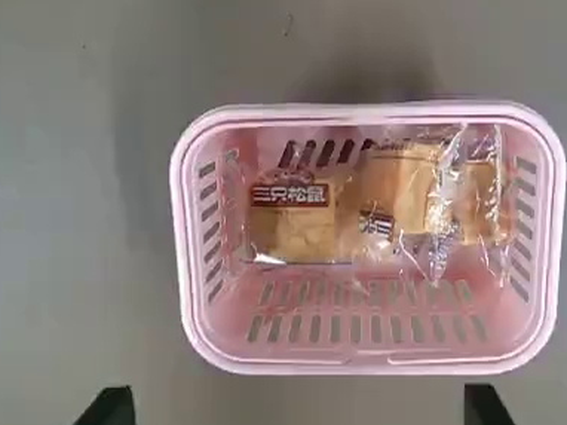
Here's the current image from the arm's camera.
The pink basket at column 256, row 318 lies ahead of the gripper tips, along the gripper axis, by thirty-two centimetres.
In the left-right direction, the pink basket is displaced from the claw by six centimetres to the left.
